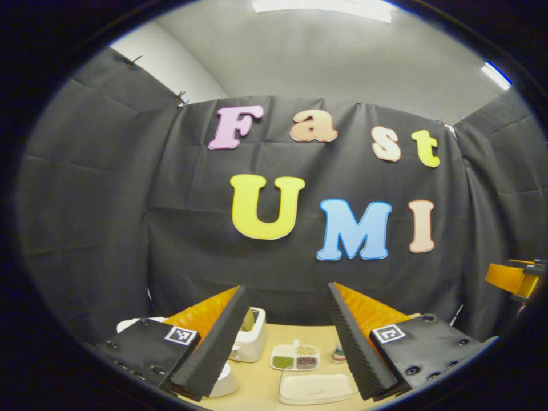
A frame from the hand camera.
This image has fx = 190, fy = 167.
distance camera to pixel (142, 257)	71 cm
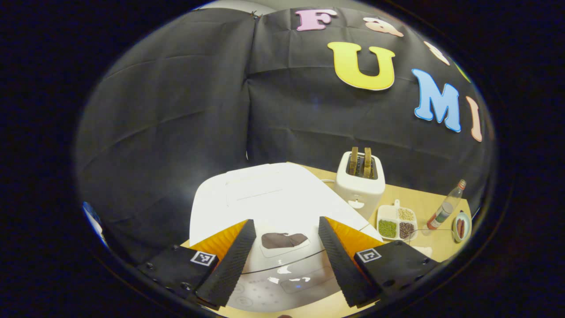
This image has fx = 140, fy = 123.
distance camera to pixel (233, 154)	73 cm
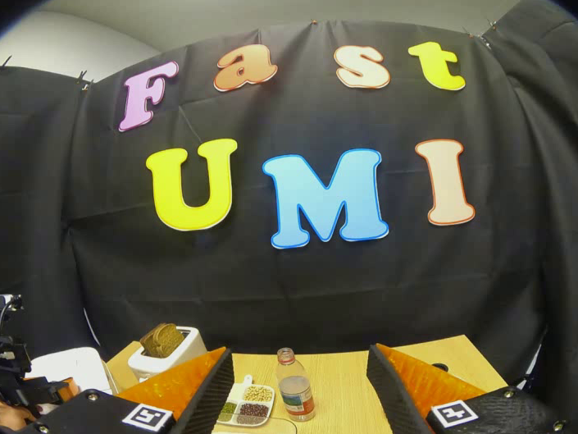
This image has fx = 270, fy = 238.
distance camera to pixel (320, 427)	36 cm
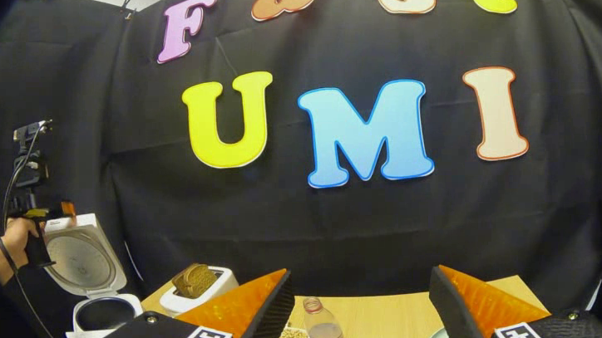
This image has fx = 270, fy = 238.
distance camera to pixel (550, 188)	51 cm
